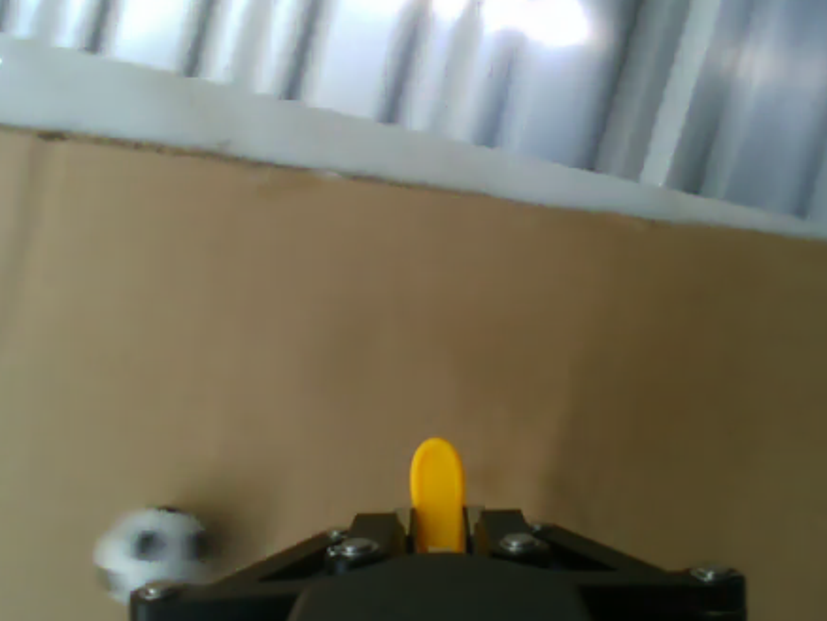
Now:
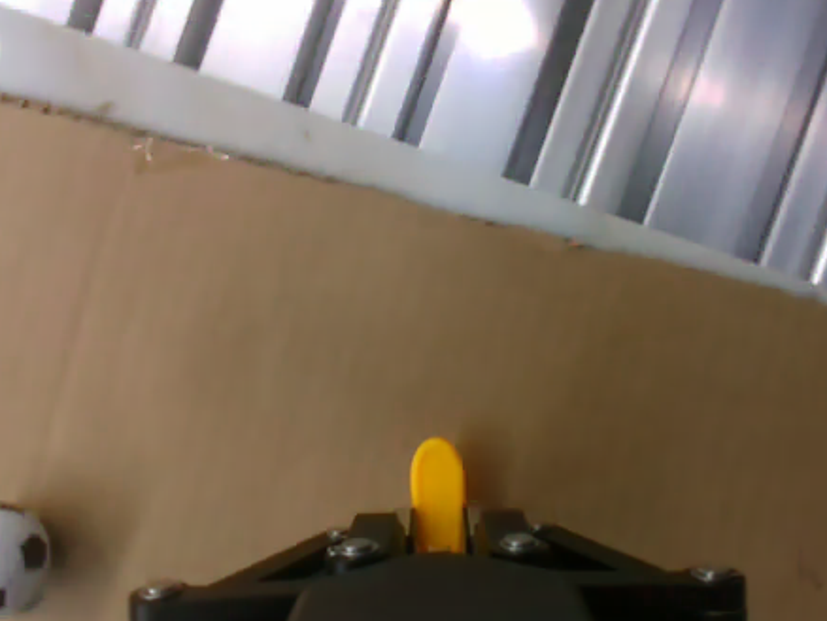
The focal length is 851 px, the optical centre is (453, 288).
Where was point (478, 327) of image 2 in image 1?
[573, 299]
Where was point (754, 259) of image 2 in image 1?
[805, 214]
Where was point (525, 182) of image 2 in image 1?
[597, 168]
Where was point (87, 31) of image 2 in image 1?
[195, 75]
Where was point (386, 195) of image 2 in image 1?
[479, 193]
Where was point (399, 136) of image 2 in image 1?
[486, 141]
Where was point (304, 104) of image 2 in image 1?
[397, 120]
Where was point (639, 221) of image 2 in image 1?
[700, 193]
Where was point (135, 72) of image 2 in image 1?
[244, 109]
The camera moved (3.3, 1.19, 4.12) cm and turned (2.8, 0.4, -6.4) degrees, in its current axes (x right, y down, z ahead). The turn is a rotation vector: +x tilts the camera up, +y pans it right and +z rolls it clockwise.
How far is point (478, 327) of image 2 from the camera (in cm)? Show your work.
In image 1: (573, 299)
Lens distortion: small
With the camera's turn undone = (573, 299) rotated by (-2.8, -0.4, 6.4) degrees = (563, 354)
Parallax in x = 563 - 478 = 85 px
Pixels from centre = 563 - 453 = 110 px
Depth = (focal length * move right - pixels from centre * move ahead) / parallax = (851 * 3.3 - 110 * 4.12) / 85 = (2808.3 - 453.2) / 85 = 2355.1 / 85 = 27.7 cm
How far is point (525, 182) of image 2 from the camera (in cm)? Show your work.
In image 1: (597, 168)
Lens distortion: small
With the camera's turn undone = (597, 168) rotated by (-2.8, -0.4, 6.4) degrees = (600, 227)
Parallax in x = 600 - 525 = 75 px
Pixels from centre = 600 - 453 = 147 px
Depth = (focal length * move right - pixels from centre * move ahead) / parallax = (851 * 3.3 - 147 * 4.12) / 75 = (2808.3 - 605.64) / 75 = 2202.66 / 75 = 29.4 cm
